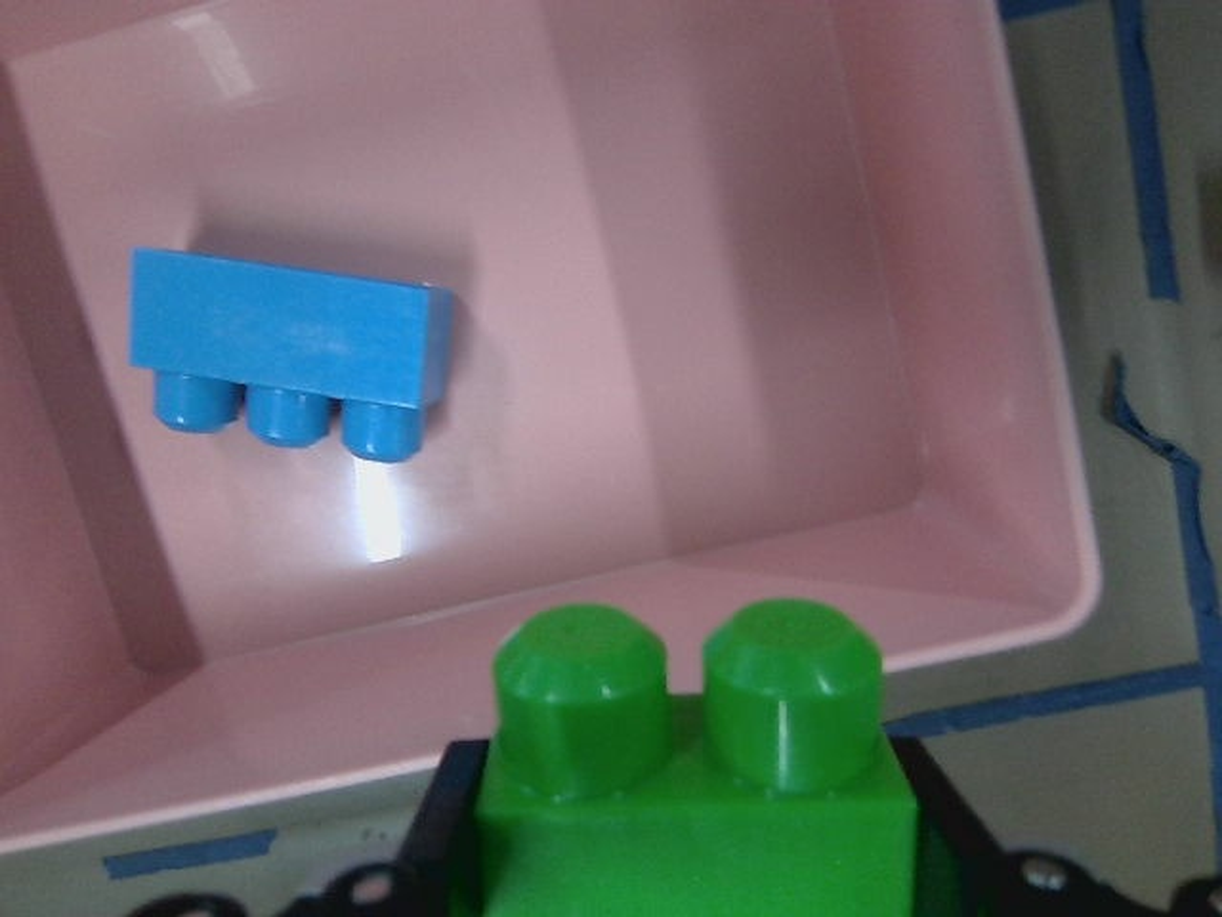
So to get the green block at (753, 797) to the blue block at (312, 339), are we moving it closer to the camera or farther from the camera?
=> farther
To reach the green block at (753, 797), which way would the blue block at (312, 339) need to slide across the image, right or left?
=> right
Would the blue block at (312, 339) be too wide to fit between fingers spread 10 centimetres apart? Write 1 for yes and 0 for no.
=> 0
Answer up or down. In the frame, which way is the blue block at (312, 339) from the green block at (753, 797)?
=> up
